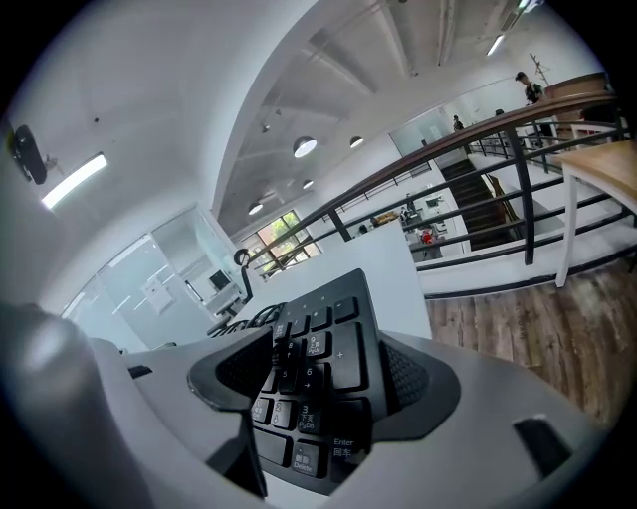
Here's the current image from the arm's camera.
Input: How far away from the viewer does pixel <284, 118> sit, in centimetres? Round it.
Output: It's roughly 272 centimetres from the lens.
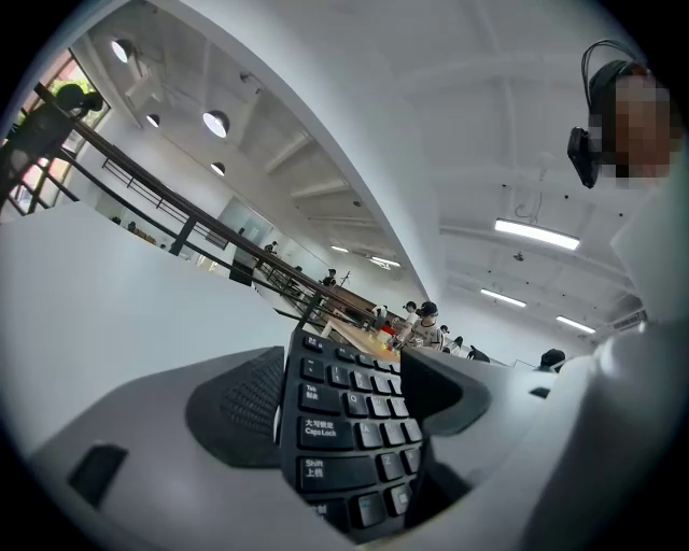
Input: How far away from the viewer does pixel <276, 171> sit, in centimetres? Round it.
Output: It's roughly 481 centimetres from the lens.
